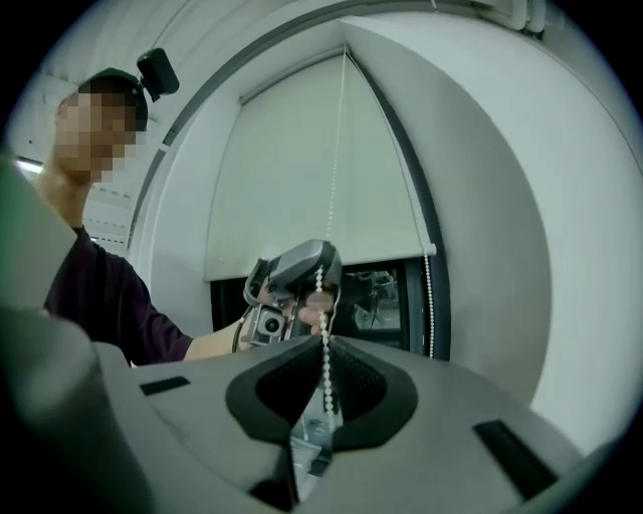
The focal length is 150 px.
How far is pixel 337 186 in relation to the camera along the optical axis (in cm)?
33.5

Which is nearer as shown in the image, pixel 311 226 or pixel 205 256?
pixel 311 226

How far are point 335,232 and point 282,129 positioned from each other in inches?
17.98

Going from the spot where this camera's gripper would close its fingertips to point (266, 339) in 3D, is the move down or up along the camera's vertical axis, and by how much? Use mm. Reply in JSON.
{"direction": "down", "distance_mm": 46}

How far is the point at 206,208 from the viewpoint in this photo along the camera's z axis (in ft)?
1.866

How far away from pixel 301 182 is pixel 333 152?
4.53 inches

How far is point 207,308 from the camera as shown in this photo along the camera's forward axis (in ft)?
1.746

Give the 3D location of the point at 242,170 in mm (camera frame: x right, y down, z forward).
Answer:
(-307, -334, 496)

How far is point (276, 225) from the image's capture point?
1.287 ft

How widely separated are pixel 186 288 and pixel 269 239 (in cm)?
43.9

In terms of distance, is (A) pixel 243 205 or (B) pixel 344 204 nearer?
(B) pixel 344 204

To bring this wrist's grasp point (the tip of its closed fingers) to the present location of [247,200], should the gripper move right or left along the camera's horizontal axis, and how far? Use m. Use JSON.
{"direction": "left", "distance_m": 0.242}

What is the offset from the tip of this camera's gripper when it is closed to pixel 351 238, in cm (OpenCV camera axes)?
(6.6, -9.2, 20.6)

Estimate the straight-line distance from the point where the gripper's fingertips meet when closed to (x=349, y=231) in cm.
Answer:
24.3

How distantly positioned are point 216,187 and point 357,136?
0.614m

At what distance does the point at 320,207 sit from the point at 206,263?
0.531m

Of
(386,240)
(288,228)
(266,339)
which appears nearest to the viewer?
(266,339)

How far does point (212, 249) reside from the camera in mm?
519

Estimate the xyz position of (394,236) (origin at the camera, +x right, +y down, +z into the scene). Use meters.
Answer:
(0.140, -0.040, 0.279)

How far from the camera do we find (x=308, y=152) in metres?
0.379

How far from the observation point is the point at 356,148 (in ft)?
1.068

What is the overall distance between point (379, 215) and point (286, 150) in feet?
1.193

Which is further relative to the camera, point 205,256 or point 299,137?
point 205,256

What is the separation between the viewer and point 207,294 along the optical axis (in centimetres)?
54.3

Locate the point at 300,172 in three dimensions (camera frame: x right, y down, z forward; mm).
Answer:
(-60, -232, 380)

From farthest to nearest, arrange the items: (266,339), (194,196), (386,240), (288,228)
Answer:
(194,196) > (288,228) > (386,240) > (266,339)

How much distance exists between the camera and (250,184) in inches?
18.16
